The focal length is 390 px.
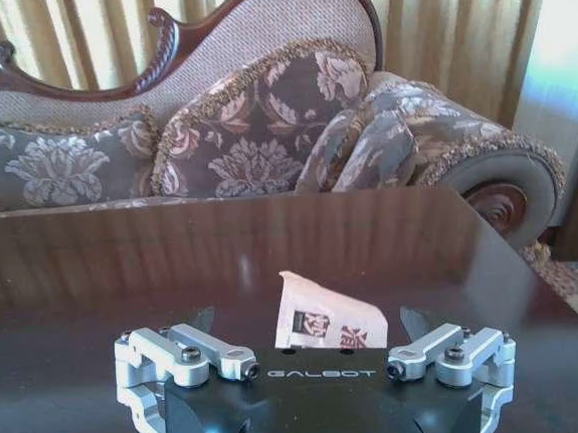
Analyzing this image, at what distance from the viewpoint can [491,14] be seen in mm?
2049

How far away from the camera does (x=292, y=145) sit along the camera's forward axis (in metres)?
1.317

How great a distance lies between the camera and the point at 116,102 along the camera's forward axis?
146.8cm

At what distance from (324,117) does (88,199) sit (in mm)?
844

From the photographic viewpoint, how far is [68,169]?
131.1 centimetres

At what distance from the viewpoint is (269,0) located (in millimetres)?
1388

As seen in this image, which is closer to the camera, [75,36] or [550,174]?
[550,174]

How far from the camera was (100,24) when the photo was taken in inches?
72.48

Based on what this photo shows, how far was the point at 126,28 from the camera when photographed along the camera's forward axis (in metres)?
1.878

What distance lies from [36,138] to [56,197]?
0.206 metres

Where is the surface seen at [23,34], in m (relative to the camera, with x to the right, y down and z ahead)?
(-1.242, -0.853, 1.844)

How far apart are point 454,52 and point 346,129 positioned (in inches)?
55.80

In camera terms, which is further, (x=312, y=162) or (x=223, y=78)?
(x=223, y=78)

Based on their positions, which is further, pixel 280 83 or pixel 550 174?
pixel 280 83

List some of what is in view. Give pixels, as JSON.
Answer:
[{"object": "white paper scrap", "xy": [326, 316]}]

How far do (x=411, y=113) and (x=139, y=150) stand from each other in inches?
35.29

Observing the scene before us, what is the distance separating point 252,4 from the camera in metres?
1.399

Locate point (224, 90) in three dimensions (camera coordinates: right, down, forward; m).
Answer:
(-0.211, -0.413, 1.299)
